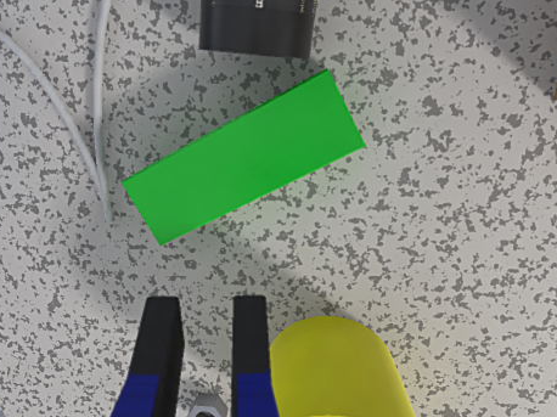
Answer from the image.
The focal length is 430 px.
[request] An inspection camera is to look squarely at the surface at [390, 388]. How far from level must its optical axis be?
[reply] 4 degrees.
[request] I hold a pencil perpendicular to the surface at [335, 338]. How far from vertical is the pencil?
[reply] 86 degrees.
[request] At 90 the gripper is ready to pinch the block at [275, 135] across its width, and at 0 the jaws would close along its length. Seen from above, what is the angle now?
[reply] 28 degrees.
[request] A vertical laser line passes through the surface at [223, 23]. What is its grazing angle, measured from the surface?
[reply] 65 degrees.
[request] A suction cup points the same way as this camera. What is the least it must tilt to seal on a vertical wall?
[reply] 71 degrees.
